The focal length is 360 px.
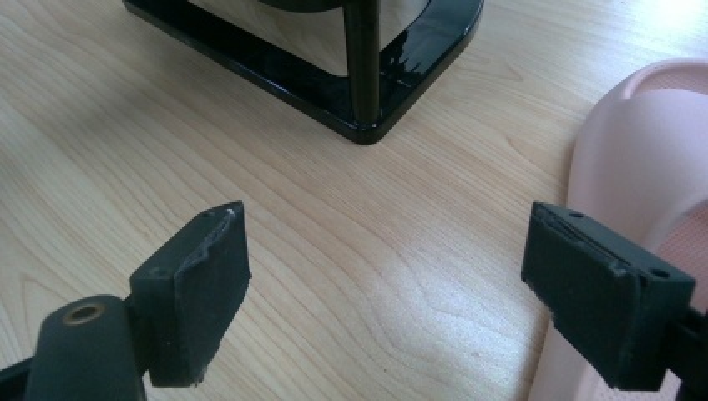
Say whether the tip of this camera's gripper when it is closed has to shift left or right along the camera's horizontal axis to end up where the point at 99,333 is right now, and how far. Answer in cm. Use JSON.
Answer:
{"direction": "left", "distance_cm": 4.9}

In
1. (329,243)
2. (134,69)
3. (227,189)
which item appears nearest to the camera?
(329,243)

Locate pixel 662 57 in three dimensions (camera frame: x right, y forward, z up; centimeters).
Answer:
(20.3, 23.7, 9.3)

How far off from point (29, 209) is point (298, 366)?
188 millimetres

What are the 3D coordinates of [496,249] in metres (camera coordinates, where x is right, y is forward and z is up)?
(0.072, 0.181, -0.025)

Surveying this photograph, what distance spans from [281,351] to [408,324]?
0.06m

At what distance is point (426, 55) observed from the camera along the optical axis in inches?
9.33

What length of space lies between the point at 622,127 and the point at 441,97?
10.2cm

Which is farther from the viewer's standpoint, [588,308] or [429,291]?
[429,291]

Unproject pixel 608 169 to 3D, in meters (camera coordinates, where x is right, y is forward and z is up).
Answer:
(0.113, 0.159, 0.013)

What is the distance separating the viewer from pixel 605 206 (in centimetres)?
15.3

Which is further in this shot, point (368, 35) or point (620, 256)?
point (368, 35)

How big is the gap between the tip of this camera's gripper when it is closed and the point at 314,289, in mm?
81

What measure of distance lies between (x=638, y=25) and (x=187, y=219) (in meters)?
0.33

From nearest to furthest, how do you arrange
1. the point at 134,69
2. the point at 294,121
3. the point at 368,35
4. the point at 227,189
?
the point at 368,35, the point at 227,189, the point at 294,121, the point at 134,69

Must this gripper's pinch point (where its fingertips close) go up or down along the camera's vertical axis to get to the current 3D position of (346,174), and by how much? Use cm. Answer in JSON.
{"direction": "up", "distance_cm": 2.1}

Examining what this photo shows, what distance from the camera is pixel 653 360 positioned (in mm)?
64

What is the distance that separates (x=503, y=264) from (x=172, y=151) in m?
0.20

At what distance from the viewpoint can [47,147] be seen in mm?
237

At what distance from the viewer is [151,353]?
0.214 feet

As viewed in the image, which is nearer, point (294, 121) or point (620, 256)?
point (620, 256)

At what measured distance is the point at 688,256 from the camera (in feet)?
0.53

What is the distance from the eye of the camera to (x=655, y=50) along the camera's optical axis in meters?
0.24

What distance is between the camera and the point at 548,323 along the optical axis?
0.16 m

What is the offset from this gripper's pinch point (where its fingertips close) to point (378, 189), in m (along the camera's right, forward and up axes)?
(0.005, 0.091, 0.012)

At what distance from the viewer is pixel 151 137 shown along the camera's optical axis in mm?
235

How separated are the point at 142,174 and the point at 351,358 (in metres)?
0.17
